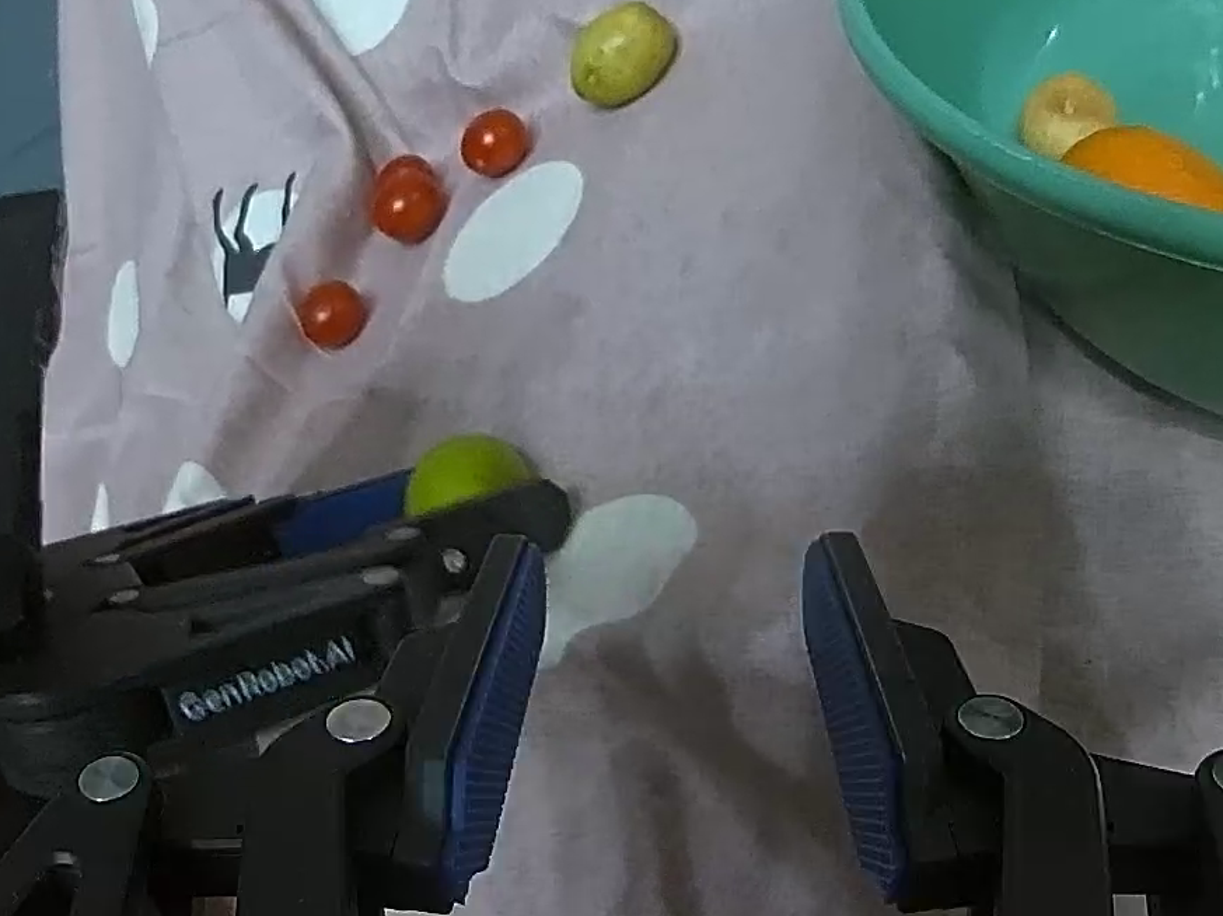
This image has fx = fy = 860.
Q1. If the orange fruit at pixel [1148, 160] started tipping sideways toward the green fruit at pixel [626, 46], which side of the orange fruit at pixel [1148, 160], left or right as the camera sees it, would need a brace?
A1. Left

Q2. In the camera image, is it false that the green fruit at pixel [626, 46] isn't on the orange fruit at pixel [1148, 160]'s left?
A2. Yes

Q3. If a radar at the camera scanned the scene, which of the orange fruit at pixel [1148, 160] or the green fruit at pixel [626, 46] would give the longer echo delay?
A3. The green fruit

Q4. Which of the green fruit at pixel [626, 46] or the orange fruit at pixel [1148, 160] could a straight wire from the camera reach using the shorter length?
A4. The orange fruit

